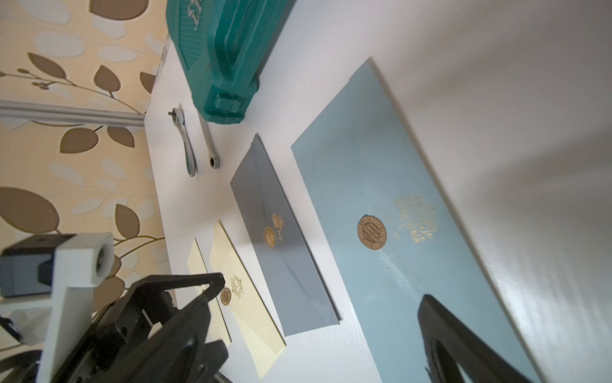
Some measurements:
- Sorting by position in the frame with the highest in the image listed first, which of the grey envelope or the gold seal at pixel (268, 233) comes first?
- The gold seal.
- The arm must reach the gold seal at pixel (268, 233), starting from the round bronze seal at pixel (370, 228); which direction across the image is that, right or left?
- Left.
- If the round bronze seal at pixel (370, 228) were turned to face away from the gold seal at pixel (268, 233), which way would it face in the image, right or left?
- Right.
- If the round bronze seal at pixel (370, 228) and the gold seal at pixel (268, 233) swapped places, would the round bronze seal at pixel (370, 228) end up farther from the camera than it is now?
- Yes.
